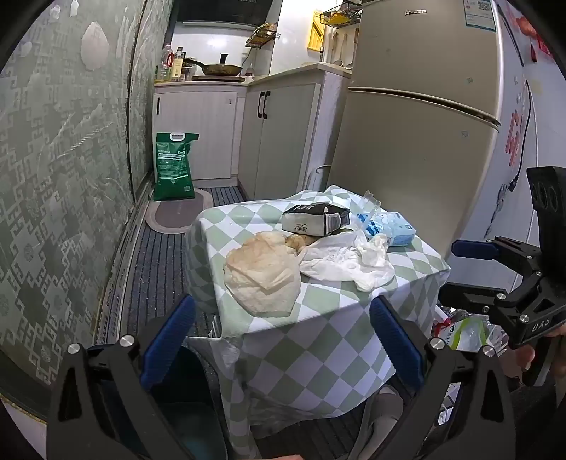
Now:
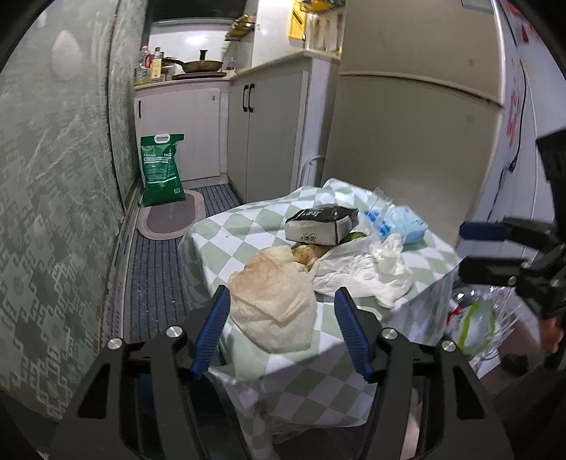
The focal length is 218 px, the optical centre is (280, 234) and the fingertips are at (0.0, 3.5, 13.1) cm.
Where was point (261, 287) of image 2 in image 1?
[253, 260]
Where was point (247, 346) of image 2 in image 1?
[235, 309]
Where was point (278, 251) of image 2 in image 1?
[272, 234]
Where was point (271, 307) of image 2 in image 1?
[259, 277]
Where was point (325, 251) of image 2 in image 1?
[314, 240]
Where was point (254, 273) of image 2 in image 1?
[249, 249]
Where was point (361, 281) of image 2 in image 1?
[344, 268]
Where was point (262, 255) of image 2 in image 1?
[258, 237]
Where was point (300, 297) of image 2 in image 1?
[285, 272]
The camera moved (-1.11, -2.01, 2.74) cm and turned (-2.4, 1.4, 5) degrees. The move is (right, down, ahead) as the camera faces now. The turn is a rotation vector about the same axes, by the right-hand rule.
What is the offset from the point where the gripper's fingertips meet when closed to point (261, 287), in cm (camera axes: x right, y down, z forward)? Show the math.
In image 1: (253, 260)
Lens distortion: small
Without the rotation = (253, 260) rotated by (2.4, -1.4, -5) degrees = (250, 253)
Disparity in y = 253 − 287 = -34 px
Pixels from centre = 253 − 234 = 19 px
Depth = (focal length × move down − pixels from centre × move ahead) / disparity = (218 × (-2.01) − 19 × 2.74) / (-34) = (-438.18 − 52.06) / (-34) = -490.24 / (-34) = 14.4 cm
Right of the camera = (x − centre x) × depth / focal length = (261 − 280) × 14.4 / 218 = -1.3 cm
Down from the camera = (y − centre y) × depth / focal length = (287 − 234) × 14.4 / 218 = 3.5 cm
Offset = (right, down, depth) − fingertips = (-1.3, 3.5, 14.4) − (0.0, 3.5, 13.1) = (-1.3, 0.0, 1.3) cm
Would closing now pinch that exact spot? maybe
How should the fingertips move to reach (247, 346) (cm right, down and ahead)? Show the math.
In image 1: (235, 309)
Lens distortion: too large to triangulate
Depth by eye ≈ 12.2 cm
Right of the camera ≈ -2.1 cm
Down from the camera ≈ 7.0 cm
Offset = (right, down, depth) − fingertips = (-2.1, 7.0, 12.2) − (0.0, 3.5, 13.1) = (-2.1, 3.5, -0.9) cm
Would closing now pinch that exact spot? no
